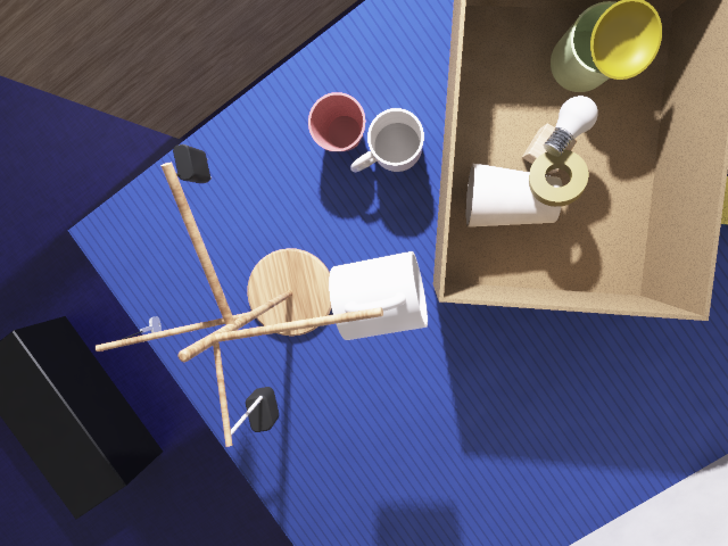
### How far away does the cup near column 337, row 122 sit from the point where this was shot? Use cm. Return JSON.
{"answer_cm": 77.4}

### Need depth of the bulb near column 571, row 124 from the camera. Use cm. Return JSON.
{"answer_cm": 64.1}

### What depth would a depth sensor at the camera report for the plug near column 263, row 410? Use cm. Return JSON.
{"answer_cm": 57.9}

